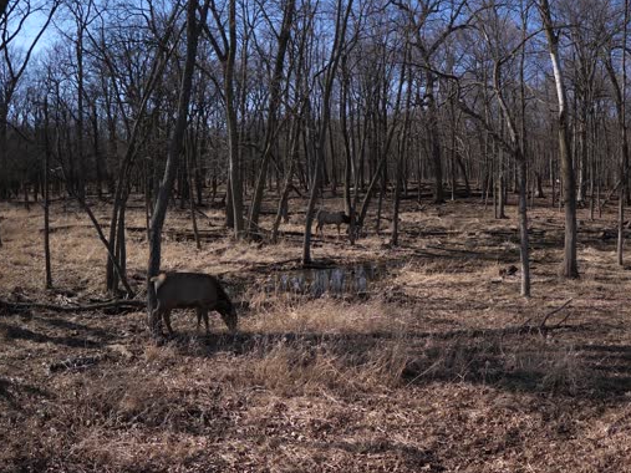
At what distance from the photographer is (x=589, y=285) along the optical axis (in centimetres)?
1265

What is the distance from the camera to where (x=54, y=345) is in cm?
869

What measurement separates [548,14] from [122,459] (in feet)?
36.5

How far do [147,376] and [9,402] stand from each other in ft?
4.47

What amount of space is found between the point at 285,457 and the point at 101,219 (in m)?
25.1

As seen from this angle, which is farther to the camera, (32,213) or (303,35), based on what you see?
(32,213)

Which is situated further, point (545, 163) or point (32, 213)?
point (545, 163)

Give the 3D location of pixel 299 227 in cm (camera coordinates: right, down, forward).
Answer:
(-65, -39, 2587)

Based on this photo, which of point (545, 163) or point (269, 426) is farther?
point (545, 163)

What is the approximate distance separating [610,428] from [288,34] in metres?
16.8

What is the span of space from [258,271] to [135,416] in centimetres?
1040

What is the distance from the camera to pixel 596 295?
11.6 metres

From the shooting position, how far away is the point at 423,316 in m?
10.2

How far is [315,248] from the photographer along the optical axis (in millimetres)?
20440

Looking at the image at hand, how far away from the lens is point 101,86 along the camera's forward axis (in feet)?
58.7

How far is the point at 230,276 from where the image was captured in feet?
50.9

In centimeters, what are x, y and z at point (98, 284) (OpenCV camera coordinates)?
(-481, 107, 1395)

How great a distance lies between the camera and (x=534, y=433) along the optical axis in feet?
18.5

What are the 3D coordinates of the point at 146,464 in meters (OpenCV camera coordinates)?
(-1.37, 1.87, 5.07)

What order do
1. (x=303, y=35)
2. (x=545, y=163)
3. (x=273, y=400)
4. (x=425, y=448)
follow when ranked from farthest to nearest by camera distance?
(x=545, y=163) → (x=303, y=35) → (x=273, y=400) → (x=425, y=448)

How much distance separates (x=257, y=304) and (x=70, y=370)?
13.4 feet

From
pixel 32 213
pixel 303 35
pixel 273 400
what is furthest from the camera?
pixel 32 213

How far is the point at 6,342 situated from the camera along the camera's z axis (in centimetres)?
883
